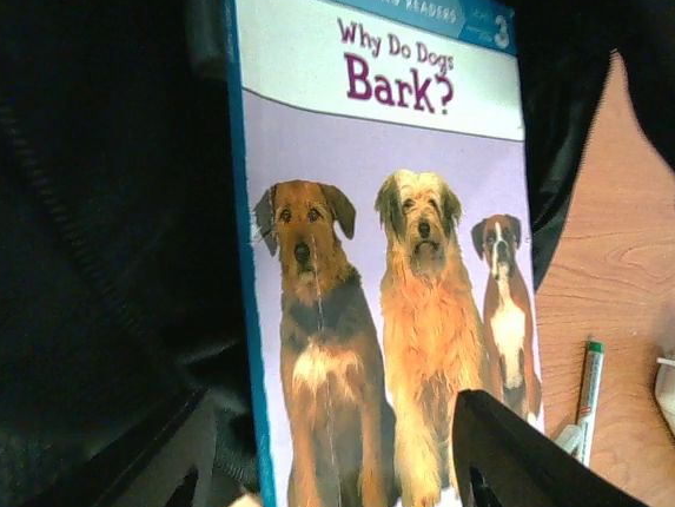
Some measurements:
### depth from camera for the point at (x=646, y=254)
0.408 metres.

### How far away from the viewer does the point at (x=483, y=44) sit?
0.200 metres.

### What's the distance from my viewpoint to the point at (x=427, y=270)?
0.176 metres.

